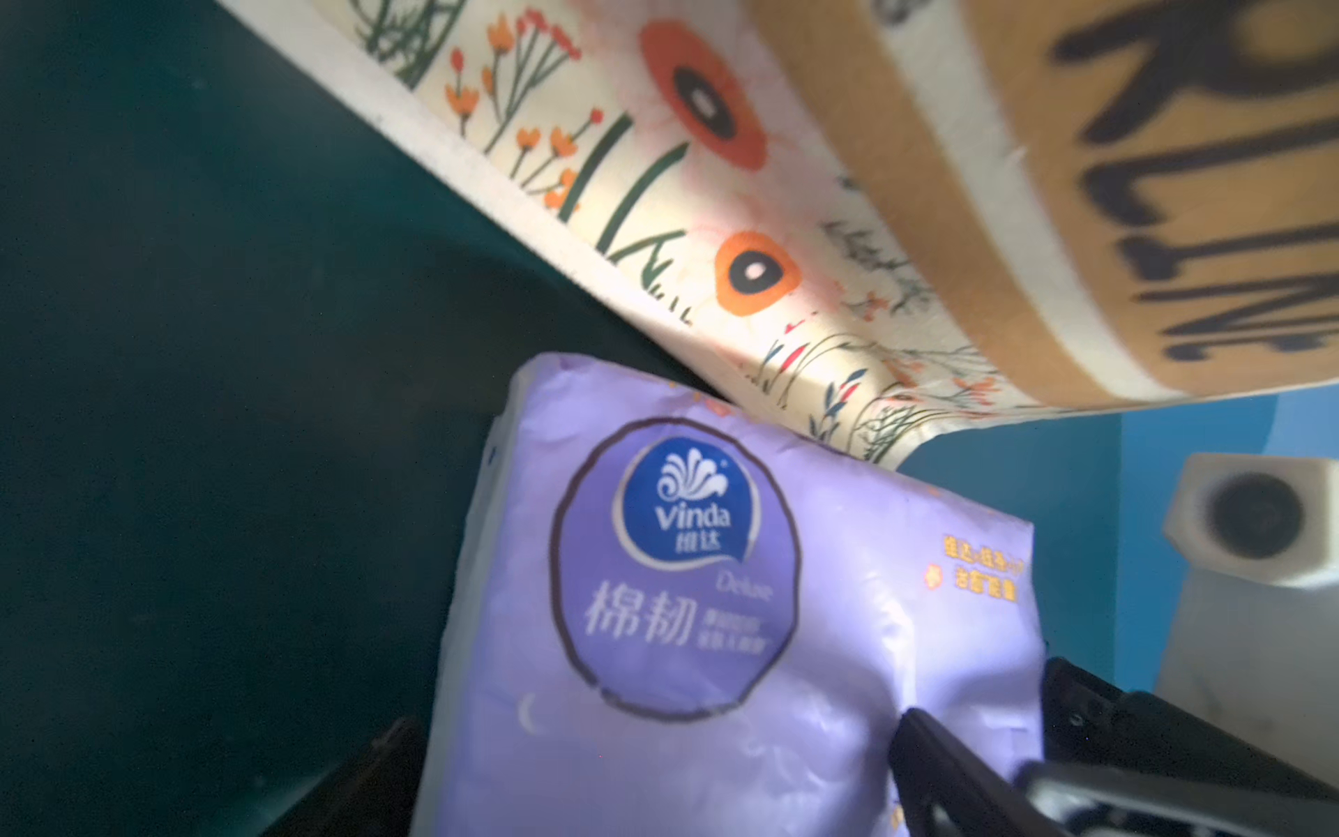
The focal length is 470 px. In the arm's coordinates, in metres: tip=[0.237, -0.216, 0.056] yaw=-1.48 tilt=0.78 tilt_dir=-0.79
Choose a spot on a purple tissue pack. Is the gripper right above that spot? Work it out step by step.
Purple tissue pack: pixel (718, 594)
Going straight down, the gripper lands at: (664, 696)
Gap right in the picture ≈ 0.001 m
Gap up in the picture ≈ 0.022 m
Picture right, in the arm's axes = (cos(yaw), sin(yaw)) = (cos(-1.48), sin(-1.48)) = (0.091, -0.996)
Picture up, in the arm's axes = (-sin(yaw), cos(yaw)) = (0.996, 0.091)
Move = gap right · picture right + gap up · picture up = 0.001 · (0.091, -0.996) + 0.022 · (0.996, 0.091) = (0.022, 0.001) m
Target = tip + move = (0.237, -0.216) + (0.022, 0.001) = (0.259, -0.215) m
Length of the move = √(0.022² + 0.001²) = 0.022 m
Lined up (within 0.02 m)? 0.022 ≥ 0.02, so no
